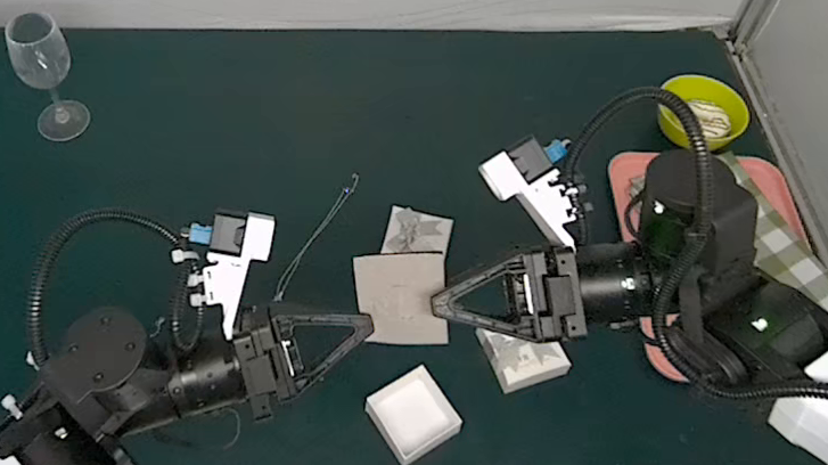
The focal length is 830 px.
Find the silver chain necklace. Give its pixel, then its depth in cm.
(305, 249), 101.2 cm
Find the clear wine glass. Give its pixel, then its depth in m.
(37, 43), 0.988 m
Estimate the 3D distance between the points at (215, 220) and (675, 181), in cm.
32.5
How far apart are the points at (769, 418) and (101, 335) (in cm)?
44.2
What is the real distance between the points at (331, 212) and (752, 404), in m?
0.567
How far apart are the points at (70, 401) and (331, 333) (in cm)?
19.7
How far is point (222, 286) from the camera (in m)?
0.627
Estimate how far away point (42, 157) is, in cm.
111.5
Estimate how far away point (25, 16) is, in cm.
100.7
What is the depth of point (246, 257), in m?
0.618
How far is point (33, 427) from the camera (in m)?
0.589
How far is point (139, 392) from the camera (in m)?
0.556
